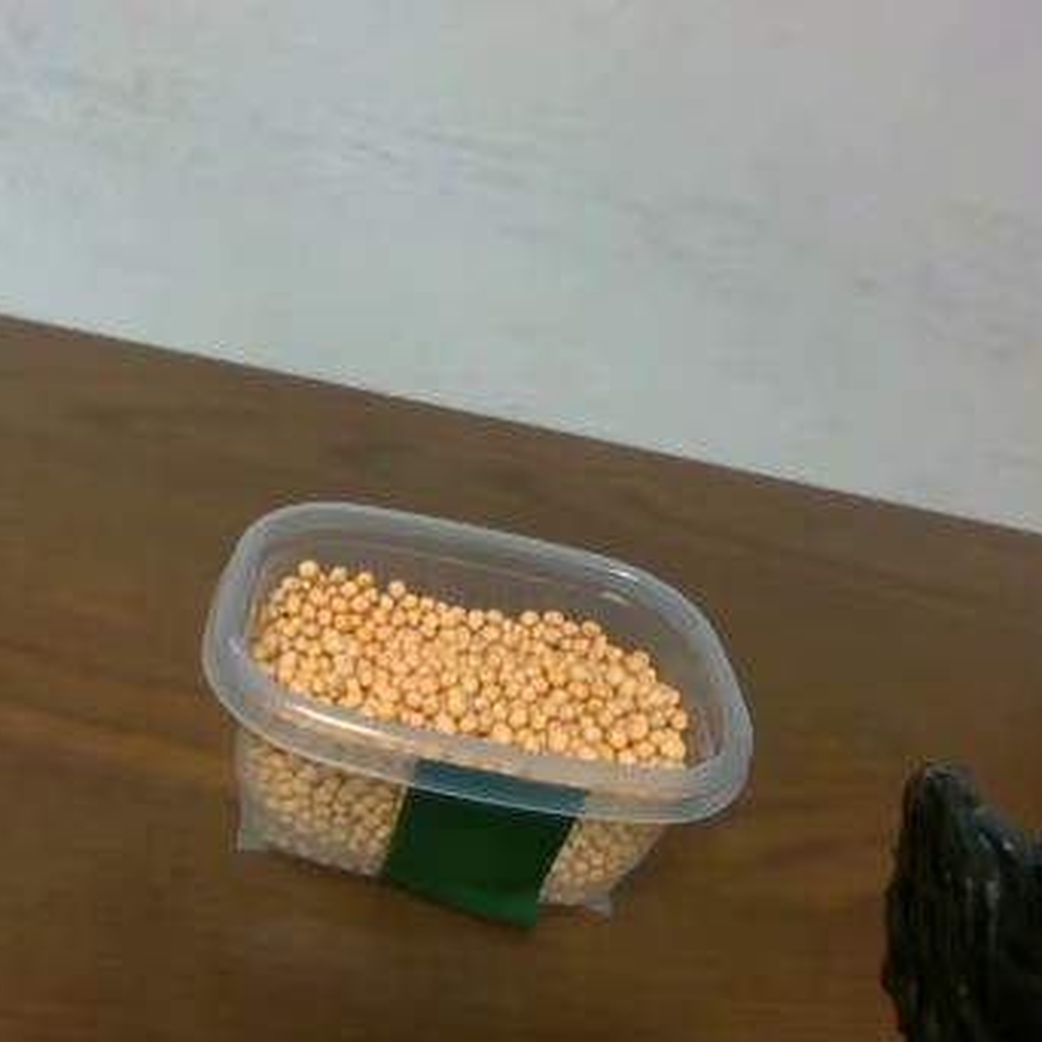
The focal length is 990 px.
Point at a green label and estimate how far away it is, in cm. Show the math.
Pixel: (473, 851)
Opposite edges: (401, 810), (554, 861)
Size in the image = sqrt((554 - 401)^2 + (861 - 810)^2) = 161 px
Physical size: about 4.7 cm
Depth = focal length * physical size / size in the image = 990 * 4.7 / 161 = 28.9 cm
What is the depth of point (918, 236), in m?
0.57
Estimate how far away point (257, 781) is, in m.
0.28
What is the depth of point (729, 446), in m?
0.64
